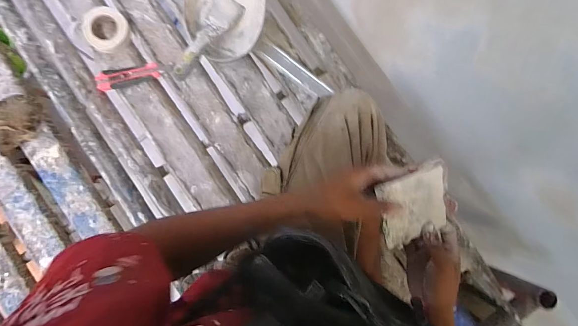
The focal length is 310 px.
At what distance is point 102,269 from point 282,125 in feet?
1.513

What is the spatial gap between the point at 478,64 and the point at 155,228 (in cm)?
55.6

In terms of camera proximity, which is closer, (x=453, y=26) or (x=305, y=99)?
(x=453, y=26)

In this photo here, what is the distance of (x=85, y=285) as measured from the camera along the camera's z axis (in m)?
0.227

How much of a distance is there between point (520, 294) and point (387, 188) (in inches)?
17.17

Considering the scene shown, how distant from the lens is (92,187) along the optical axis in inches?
25.63

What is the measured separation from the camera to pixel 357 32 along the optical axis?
0.810 m

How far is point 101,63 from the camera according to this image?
0.687 metres

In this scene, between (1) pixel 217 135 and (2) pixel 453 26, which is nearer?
(2) pixel 453 26

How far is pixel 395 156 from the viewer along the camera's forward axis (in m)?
0.645

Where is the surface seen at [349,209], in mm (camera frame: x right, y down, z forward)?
(93, 72, 472)

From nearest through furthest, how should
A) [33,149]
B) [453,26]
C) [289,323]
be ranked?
[289,323] → [453,26] → [33,149]

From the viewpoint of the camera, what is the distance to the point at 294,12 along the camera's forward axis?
26.88 inches

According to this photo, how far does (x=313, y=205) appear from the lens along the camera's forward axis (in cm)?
49.8

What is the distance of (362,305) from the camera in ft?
0.983

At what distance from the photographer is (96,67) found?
0.685 m

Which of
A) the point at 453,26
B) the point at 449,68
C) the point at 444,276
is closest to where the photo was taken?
the point at 444,276

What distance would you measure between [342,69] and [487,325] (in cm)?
60.7

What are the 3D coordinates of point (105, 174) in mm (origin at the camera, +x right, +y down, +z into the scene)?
(-371, 25, 654)

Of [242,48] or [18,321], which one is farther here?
[242,48]

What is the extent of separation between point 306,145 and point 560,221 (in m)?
0.510

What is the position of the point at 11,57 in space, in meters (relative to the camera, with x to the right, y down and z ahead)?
(-0.561, -0.214, 0.666)

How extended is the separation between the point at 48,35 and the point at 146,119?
0.257 metres
